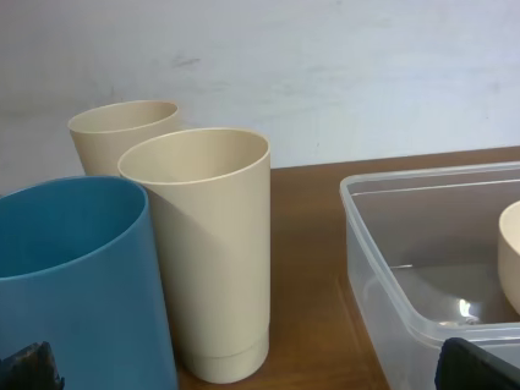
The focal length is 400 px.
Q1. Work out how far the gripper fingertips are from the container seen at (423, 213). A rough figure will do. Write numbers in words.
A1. Thirty-one centimetres

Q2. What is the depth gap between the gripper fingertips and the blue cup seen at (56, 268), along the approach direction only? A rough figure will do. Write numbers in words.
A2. Six centimetres

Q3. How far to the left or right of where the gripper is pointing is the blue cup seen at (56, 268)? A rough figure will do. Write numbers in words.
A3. Left by eight centimetres

